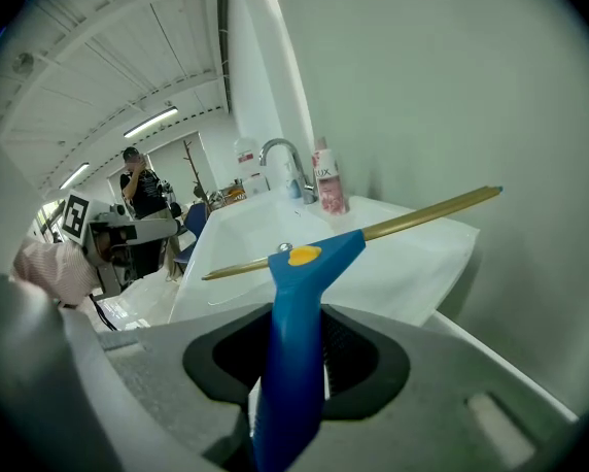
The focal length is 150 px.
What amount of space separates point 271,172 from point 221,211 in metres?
0.675

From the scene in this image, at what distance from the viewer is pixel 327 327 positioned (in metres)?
0.091

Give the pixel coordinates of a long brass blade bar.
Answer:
(406,218)

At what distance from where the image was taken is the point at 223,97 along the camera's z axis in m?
2.405

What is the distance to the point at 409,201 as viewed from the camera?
37.5cm

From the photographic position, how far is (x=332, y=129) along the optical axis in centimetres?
56.3

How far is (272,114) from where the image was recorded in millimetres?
719

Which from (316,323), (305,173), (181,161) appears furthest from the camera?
(181,161)

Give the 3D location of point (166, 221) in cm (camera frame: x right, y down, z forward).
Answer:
(-18.6, -2.0, 19.0)

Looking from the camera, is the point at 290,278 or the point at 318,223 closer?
the point at 290,278

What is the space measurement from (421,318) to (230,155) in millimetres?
4670

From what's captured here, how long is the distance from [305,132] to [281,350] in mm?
888

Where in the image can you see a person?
(139,179)

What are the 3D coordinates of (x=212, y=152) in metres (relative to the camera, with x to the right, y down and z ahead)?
(-2.235, -2.248, 3.636)

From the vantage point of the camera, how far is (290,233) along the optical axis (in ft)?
2.342

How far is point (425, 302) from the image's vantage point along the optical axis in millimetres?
155

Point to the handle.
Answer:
(293, 350)

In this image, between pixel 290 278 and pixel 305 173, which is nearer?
pixel 290 278

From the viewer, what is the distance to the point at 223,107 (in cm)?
302.4

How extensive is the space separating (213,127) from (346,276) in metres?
4.825
